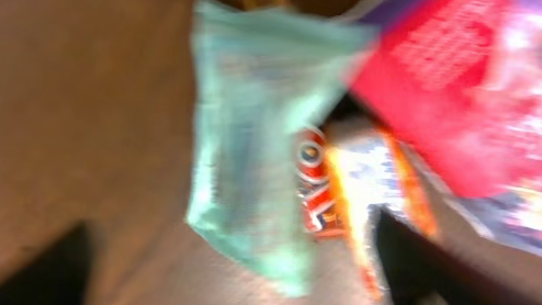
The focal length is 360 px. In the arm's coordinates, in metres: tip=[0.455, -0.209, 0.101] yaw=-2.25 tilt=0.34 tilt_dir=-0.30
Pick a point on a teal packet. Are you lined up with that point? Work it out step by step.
Teal packet: pixel (277, 57)
Where the gripper would land: (248, 151)
Error right in the picture ≈ 0.015 m
Error up in the picture ≈ 0.050 m
Picture right, in the arm's axes = (cos(yaw), sin(yaw)) = (cos(-2.25), sin(-2.25)) = (-0.628, -0.778)
Picture up, in the arm's axes = (-sin(yaw), cos(yaw)) = (0.778, -0.628)
Move = error right * picture right + error up * picture up = 0.015 * (-0.628, -0.778) + 0.050 * (0.778, -0.628) = (0.029, -0.043) m
Target = tip + move = (0.455, -0.209) + (0.029, -0.043) = (0.484, -0.252) m
Length of the move = sqrt(0.029^2 + (-0.043)^2) = 0.052 m
Lined up (within 0.02 m)? 0.052 >= 0.02, so no
